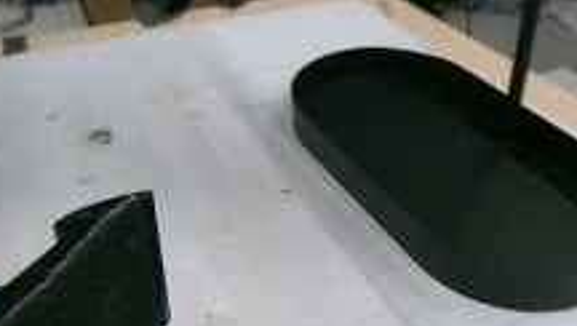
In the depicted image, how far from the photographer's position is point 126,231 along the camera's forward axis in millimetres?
84

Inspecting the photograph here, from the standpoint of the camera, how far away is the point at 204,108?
49.8 centimetres

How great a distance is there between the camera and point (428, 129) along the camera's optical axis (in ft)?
1.513

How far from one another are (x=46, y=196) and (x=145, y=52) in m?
0.225

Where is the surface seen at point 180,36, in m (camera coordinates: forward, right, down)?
(0.622, -0.107, -0.129)

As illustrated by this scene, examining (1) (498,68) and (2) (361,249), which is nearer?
(2) (361,249)

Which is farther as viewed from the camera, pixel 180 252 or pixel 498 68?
pixel 498 68

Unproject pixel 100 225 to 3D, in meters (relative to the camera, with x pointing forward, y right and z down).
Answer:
(0.078, -0.023, 0.008)

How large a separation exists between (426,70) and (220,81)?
0.184 m

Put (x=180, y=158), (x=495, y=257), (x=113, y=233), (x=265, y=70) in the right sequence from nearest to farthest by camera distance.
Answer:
(x=113, y=233), (x=495, y=257), (x=180, y=158), (x=265, y=70)

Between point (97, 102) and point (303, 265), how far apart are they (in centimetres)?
25.7

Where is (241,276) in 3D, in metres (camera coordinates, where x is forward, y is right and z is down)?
(0.337, -0.025, 0.065)

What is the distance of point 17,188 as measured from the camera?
0.414m

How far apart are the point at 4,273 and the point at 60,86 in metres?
0.227

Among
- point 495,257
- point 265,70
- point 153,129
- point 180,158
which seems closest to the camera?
point 495,257

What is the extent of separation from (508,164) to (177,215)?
0.239 meters

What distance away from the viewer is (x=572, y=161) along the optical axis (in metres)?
0.394

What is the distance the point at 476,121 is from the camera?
0.464 metres

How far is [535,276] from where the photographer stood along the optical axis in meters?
0.289

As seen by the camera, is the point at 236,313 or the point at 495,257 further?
the point at 495,257

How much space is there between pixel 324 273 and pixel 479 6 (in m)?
2.415

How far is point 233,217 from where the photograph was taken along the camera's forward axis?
1.247ft

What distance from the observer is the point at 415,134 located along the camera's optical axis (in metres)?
0.454
